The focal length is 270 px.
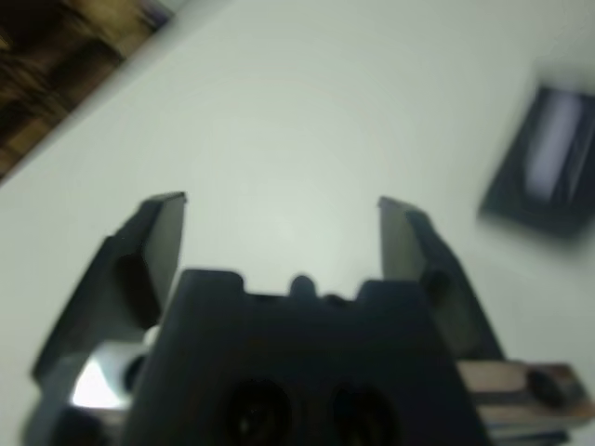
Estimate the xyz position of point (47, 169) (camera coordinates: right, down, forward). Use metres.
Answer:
(-0.362, -0.085, 0.422)

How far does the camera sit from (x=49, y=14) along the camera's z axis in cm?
160.9

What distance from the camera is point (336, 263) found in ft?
0.67

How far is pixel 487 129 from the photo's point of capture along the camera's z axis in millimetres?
221

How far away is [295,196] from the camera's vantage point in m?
0.25

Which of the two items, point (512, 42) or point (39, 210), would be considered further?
point (39, 210)

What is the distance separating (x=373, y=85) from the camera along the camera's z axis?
289 mm

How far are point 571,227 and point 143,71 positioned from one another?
621 millimetres

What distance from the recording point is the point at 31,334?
24.9 centimetres

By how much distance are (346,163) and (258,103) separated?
0.15 meters

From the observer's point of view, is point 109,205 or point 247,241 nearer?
point 247,241

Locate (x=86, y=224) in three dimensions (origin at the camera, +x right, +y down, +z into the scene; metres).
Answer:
(-0.221, 0.000, 0.311)

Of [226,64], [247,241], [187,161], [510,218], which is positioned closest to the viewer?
[510,218]

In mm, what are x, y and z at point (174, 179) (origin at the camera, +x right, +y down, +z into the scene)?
(-119, -50, 304)

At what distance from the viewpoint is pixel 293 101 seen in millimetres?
316

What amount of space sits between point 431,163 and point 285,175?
124mm

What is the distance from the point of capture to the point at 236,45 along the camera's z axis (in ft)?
1.43

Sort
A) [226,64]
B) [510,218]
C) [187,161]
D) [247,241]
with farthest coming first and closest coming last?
[226,64]
[187,161]
[247,241]
[510,218]

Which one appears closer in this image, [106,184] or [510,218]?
[510,218]

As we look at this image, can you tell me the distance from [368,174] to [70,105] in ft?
7.60

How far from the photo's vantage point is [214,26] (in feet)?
1.67

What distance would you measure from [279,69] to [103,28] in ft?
7.65

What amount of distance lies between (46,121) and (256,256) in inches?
88.71
